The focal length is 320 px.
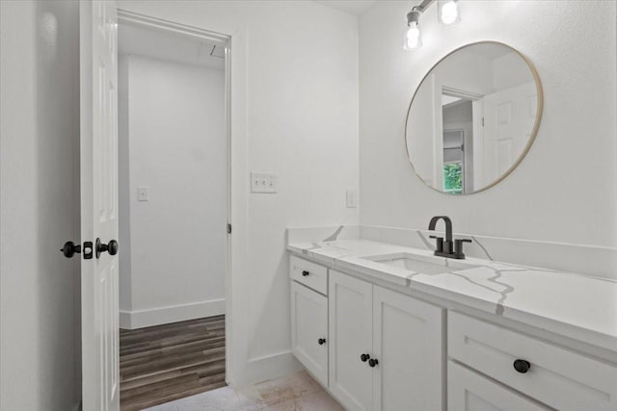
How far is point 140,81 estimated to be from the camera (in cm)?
276

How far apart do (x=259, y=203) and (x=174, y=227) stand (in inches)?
52.8

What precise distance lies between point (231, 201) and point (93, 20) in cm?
104

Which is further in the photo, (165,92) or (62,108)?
(165,92)

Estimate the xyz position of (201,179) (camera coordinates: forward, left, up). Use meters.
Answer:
(3.00, 1.00, 0.24)

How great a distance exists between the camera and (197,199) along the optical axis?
2977mm

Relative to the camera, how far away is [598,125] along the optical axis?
1095mm

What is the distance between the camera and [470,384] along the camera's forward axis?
34.9 inches

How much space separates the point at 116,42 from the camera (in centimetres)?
156

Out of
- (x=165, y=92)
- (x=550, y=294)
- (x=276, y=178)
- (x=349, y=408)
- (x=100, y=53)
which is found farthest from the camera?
(x=165, y=92)

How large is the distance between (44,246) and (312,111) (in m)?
1.57

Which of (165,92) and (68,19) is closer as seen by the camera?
(68,19)

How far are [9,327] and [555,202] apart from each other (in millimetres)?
1725

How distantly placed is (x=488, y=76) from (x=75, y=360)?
221 centimetres

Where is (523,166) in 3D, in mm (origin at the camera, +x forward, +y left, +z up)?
(1304, -873, 156)

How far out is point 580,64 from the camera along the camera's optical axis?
114cm

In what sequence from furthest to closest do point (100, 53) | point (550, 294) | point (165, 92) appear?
point (165, 92)
point (100, 53)
point (550, 294)

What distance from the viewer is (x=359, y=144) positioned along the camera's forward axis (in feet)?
7.45

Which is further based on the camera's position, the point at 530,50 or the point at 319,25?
the point at 319,25

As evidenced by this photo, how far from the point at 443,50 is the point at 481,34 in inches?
8.7

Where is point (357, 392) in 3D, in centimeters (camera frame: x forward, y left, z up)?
(138, -21, -80)

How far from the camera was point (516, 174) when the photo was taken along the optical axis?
1331 mm

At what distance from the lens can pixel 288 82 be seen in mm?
2020
